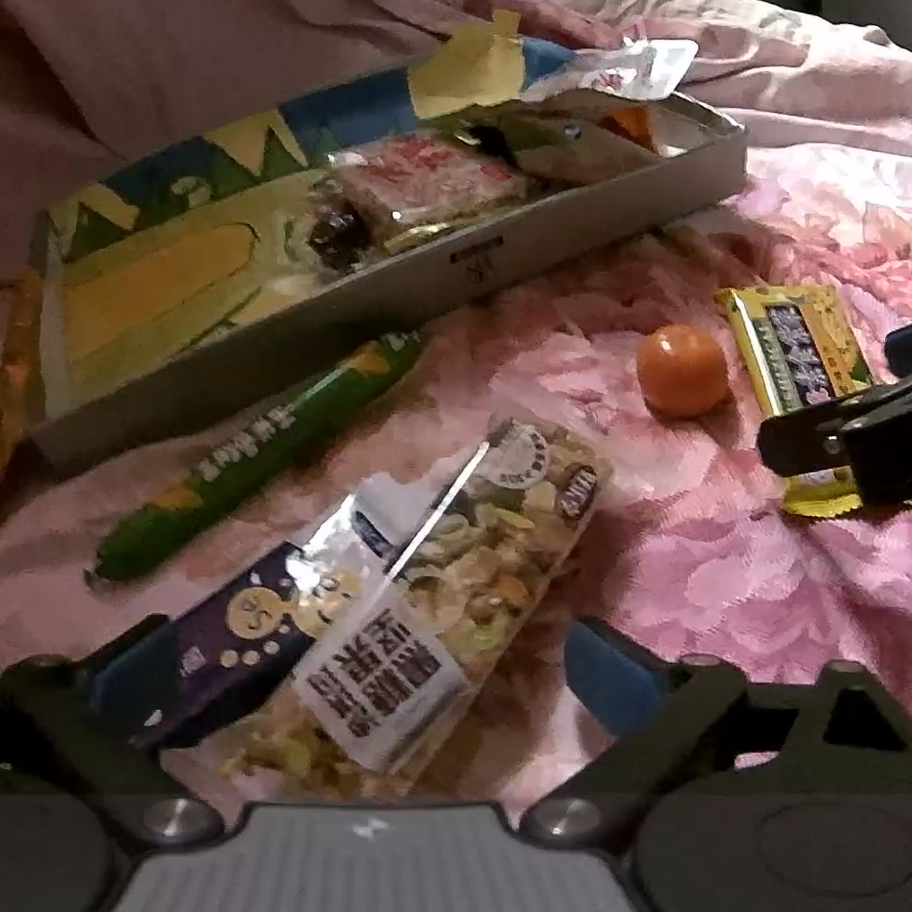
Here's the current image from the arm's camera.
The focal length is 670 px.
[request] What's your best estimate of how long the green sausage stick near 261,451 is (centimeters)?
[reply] ~14.5 cm
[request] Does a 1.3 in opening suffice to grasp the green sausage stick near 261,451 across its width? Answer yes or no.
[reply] Yes
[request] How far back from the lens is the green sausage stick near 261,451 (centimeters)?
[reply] ~22.1 cm
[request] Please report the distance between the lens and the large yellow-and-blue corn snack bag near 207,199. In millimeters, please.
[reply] ~388 mm
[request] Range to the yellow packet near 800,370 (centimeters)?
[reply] ~20.7 cm
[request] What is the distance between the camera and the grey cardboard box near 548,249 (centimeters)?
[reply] ~26.0 cm
